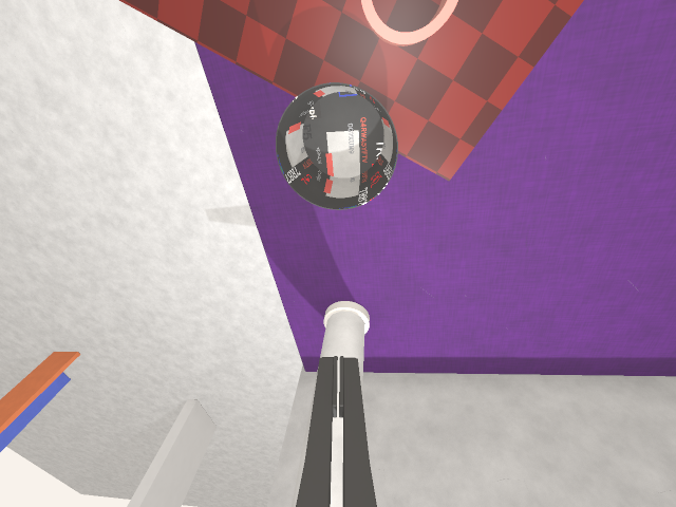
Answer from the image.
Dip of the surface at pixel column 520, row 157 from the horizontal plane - 0 degrees
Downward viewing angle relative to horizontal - 56 degrees
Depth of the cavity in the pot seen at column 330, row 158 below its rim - 3.1 inches
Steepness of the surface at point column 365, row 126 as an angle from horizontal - 0 degrees
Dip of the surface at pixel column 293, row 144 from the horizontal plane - 79 degrees
